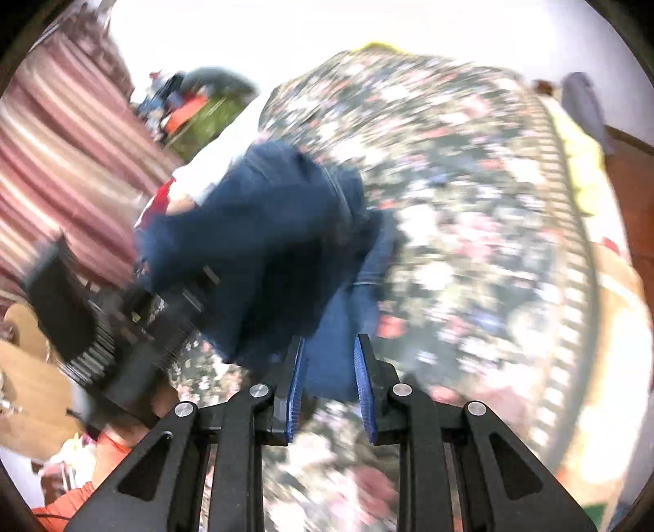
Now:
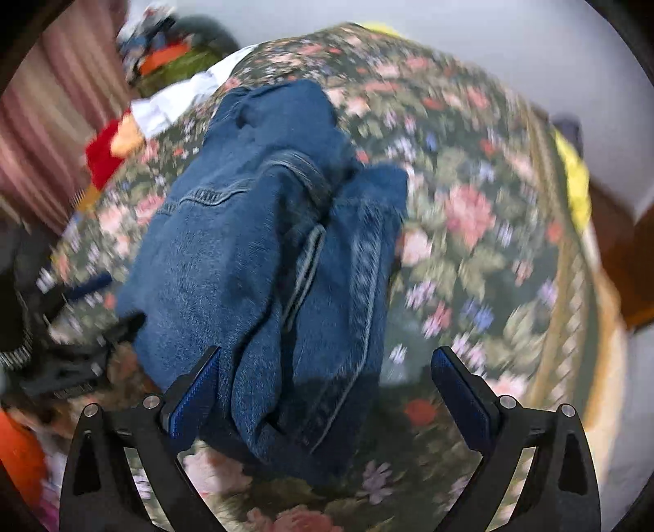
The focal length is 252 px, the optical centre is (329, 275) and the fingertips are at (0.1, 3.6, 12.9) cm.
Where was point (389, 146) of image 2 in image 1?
[406, 189]
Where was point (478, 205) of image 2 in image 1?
[483, 227]
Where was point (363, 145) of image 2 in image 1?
[383, 193]
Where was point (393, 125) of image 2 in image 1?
[406, 169]
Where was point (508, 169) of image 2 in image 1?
[510, 183]
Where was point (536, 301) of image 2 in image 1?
[538, 299]
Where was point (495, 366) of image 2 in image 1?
[503, 358]
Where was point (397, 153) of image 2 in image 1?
[412, 195]
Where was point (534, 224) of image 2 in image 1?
[537, 229]
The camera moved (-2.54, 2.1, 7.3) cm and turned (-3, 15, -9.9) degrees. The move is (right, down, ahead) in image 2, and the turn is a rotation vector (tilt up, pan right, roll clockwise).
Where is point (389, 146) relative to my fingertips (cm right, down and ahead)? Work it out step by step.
In image 1: (406, 189)
Lens distortion: too large to triangulate
Estimated depth ≈ 23.1 cm
Right of the camera ≈ 6.3 cm
Down from the camera ≈ -13.4 cm
From the fingertips = (right, down, depth) - fingertips = (6.3, -13.4, 23.1) - (0.1, 3.6, 12.9) = (6.2, -17.0, 10.2) cm
Between the fingers? no
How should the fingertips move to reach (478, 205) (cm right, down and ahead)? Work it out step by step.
In image 1: (483, 227)
Lens distortion: large, but it mostly cancels out here
Without the rotation = (483, 227) rotated by (3, -15, 9.9) degrees = (411, 239)
Shift in x = 411 - 478 = -67 px
Pixels from centre = 411 - 329 = 82 px
Depth = (focal length · move right - pixels from centre · move ahead) / shift = (252 · (-2.54) - 82 · 7.3) / (-67) = (-640.08 - 598.6) / (-67) = -1238.68 / (-67) = 18.5 cm
Right of the camera ≈ 13.0 cm
Down from the camera ≈ -6.1 cm
From the fingertips = (right, down, depth) - fingertips = (13.0, -6.1, 18.5) - (0.1, 3.6, 12.9) = (12.9, -9.7, 5.6) cm
Between the fingers? no
